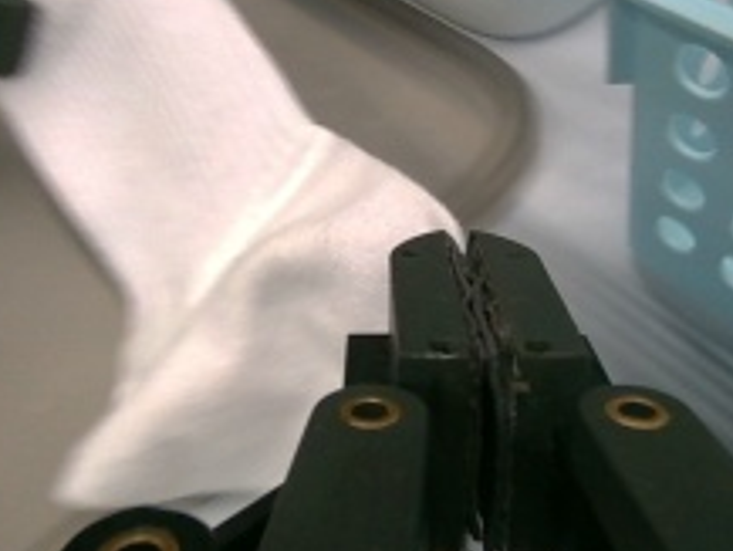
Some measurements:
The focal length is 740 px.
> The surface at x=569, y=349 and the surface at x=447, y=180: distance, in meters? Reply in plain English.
The 3D distance between the surface at x=569, y=349 and the surface at x=447, y=180 comes to 0.121 meters.
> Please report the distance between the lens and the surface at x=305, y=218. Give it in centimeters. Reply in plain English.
The depth of the surface at x=305, y=218 is 16.1 centimeters.
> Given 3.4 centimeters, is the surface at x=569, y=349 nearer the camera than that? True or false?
False.
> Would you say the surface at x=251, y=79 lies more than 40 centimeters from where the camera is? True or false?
False.
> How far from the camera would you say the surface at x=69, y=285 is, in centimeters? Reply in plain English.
The depth of the surface at x=69, y=285 is 20.3 centimeters.
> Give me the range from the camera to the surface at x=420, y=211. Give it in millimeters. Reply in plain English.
In camera coordinates, the surface at x=420, y=211 has a depth of 148 millimeters.
